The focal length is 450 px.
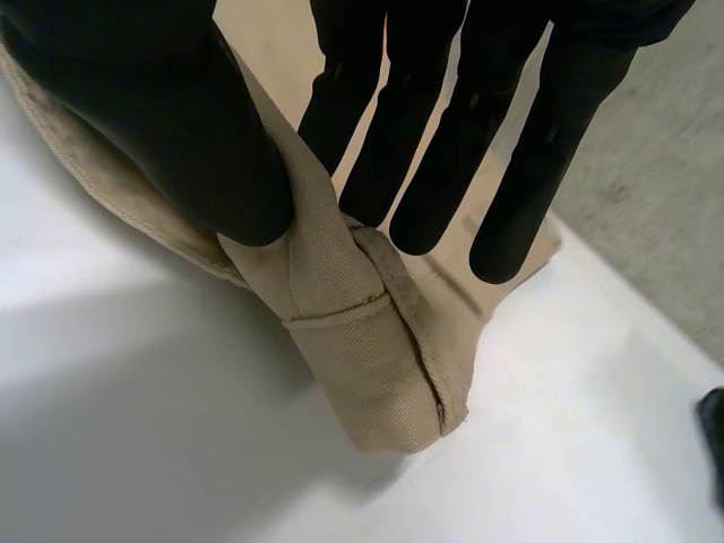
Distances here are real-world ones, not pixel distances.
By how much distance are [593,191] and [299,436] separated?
1.696 feet

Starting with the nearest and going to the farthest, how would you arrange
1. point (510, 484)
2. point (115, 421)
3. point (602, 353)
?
point (115, 421) < point (510, 484) < point (602, 353)

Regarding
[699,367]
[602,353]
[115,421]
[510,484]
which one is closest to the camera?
[115,421]

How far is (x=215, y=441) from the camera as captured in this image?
132 mm

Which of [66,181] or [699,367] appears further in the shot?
[699,367]

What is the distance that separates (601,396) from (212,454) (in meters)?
0.223

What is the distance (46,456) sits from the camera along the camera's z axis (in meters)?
0.110

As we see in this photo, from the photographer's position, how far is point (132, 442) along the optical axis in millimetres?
121

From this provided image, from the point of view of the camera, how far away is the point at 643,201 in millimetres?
507

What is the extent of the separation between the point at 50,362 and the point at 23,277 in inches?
1.16

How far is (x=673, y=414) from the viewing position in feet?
0.948

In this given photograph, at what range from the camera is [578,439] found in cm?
21.6

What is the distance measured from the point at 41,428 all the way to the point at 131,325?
3.7 centimetres

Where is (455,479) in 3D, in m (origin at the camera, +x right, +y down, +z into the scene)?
(0.036, 0.079, 0.166)

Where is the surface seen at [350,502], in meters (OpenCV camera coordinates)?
(-0.002, 0.074, 0.140)

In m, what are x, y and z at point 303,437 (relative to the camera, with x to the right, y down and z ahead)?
(-0.018, 0.056, 0.146)

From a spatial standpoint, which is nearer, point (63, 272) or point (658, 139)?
point (63, 272)

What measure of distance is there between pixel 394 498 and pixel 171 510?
7.1 cm

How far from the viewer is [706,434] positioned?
28.7 centimetres

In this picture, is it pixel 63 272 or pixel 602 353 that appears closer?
pixel 63 272

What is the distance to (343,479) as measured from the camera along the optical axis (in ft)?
0.473

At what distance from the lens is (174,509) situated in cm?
11.6

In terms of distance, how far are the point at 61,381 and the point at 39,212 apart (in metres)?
0.061
